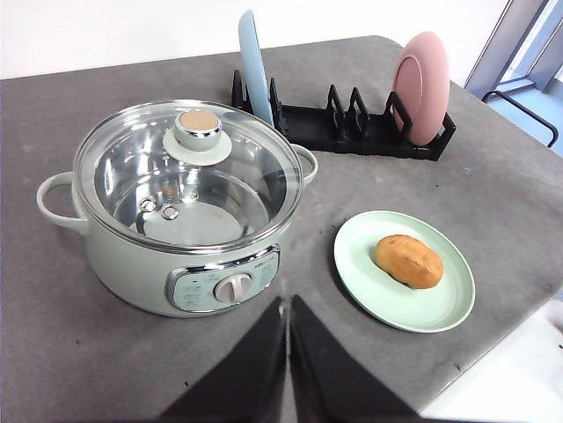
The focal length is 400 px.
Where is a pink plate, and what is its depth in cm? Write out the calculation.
Location: (420, 86)
Edge pixels: (416, 144), (426, 32)
Size in pixels = sqrt((426 - 416)^2 + (144 - 32)^2) = 112 px
True size: about 19.1 cm
Depth = focal length * true size / size in pixels = 400 * 19.1 / 112 = 68.2 cm
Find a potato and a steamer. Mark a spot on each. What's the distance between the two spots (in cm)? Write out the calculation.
Potato: at (409, 261), depth: about 53.3 cm
Steamer: at (123, 264), depth: about 38.8 cm
Gap across the image: about 31.9 cm
Depth gap = 53.3 - 38.8 = 14.5 cm
Straight-line distance = sqrt(gap across the image^2 + depth gap^2) = sqrt(31.9^2 + 14.5^2) = 35.0 cm
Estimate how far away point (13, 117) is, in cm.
64.2
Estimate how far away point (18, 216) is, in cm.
51.7
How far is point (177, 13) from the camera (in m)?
0.816
